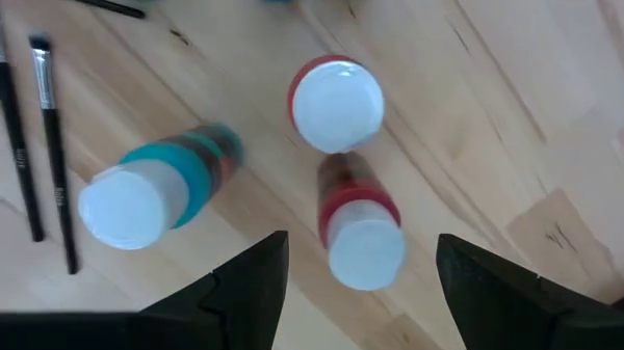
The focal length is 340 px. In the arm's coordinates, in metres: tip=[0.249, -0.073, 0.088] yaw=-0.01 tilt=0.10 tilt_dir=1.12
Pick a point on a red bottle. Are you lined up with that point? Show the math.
Red bottle: pixel (361, 238)
Spot straight below the gripper: (365, 243)
Offset right in the image ≈ -0.001 m
Offset up in the image ≈ 0.001 m
Image right, in the arm's axes = (cos(yaw), sin(yaw)) = (cos(-0.01), sin(-0.01)) = (1.000, -0.010)
Image up, in the arm's axes = (-sin(yaw), cos(yaw)) = (0.010, 1.000)
Move = offset right * image right + offset up * image up = -0.001 * (1.000, -0.010) + 0.001 * (0.010, 1.000) = (-0.001, 0.001) m
Goal = tip + move = (0.249, -0.073) + (-0.001, 0.001) = (0.248, -0.072) m
Distance to move = sqrt((-0.001)^2 + 0.001^2) = 0.001 m
Lined up (within 0.02 m)? 0.001 < 0.02, so yes
